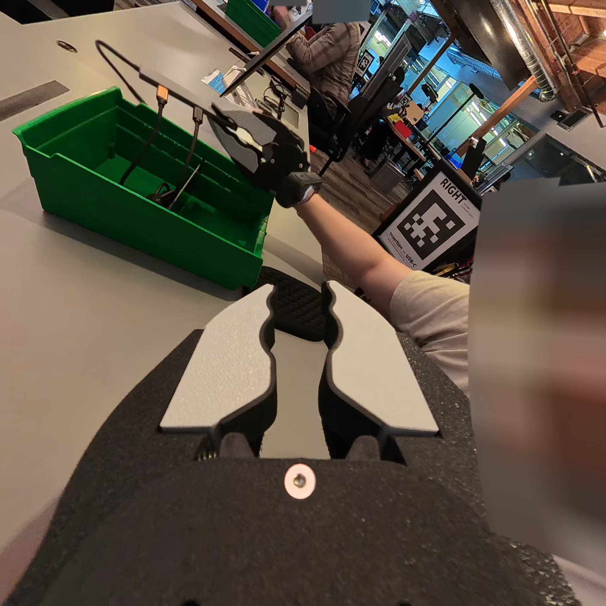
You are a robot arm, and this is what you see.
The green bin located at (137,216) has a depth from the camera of 32.2 centimetres.
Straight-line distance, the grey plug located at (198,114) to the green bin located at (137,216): 15.5 centimetres.
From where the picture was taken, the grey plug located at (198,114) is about 33.2 centimetres away.
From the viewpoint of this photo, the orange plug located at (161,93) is 31.1 centimetres away.
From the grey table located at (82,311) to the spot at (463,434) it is 37.2 centimetres.
